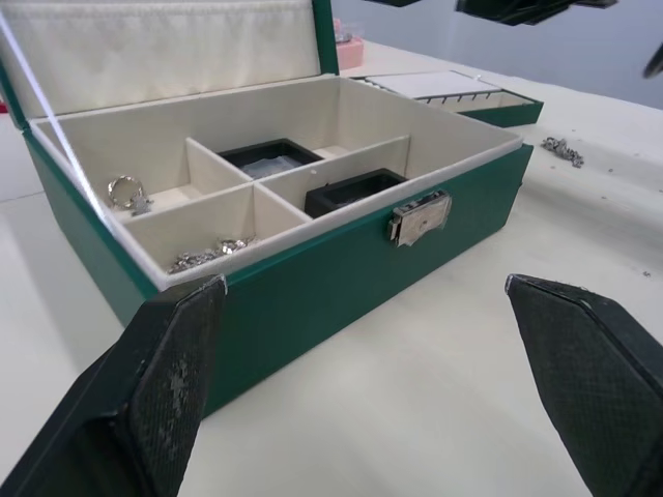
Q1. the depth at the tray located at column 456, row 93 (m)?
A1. 0.479 meters

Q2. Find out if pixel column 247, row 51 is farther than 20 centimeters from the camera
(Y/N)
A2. Y

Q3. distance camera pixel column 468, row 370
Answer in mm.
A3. 178 millimeters

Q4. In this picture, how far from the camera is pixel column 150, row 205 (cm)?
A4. 25.4 centimeters

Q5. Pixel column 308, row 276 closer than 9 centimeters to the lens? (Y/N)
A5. N

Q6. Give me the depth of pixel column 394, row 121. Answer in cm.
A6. 30.4 centimeters

